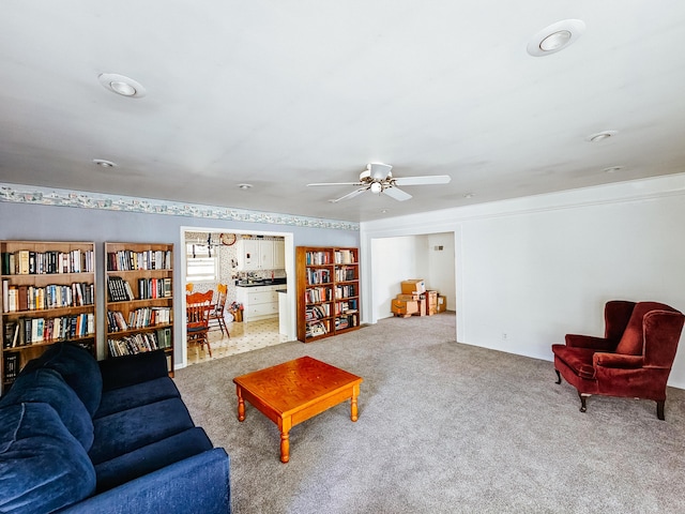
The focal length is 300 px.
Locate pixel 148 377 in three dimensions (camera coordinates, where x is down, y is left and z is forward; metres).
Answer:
(1.10, 1.78, 2.70)

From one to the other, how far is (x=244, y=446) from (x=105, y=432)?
0.97m

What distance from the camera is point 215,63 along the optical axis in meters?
1.29

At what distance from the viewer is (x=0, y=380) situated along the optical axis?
2.87 metres

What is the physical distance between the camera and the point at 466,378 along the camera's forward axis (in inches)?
142

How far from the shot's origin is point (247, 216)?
4867 mm

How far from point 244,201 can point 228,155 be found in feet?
6.10

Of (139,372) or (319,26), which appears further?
(139,372)

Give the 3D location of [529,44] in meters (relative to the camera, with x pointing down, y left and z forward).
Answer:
(-0.87, -0.76, 1.21)

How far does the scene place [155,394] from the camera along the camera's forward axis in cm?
239

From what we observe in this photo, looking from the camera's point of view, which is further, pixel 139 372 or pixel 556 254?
pixel 556 254

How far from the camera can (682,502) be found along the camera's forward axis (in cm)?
177

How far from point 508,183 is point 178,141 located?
11.1ft

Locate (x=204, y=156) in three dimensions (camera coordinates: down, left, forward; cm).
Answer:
(-82, 113, 243)

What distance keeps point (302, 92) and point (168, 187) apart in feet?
8.48

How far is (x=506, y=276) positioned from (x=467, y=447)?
2.96 metres

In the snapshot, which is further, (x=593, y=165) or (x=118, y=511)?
(x=593, y=165)

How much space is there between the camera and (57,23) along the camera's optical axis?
1.05 meters

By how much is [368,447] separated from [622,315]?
3132mm

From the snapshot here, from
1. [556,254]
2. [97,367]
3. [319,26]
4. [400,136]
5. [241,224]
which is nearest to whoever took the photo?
[319,26]

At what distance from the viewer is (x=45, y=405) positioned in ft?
4.82

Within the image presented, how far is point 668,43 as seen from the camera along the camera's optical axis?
48.0 inches

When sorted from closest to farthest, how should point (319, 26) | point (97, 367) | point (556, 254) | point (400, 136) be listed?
point (319, 26) < point (400, 136) < point (97, 367) < point (556, 254)
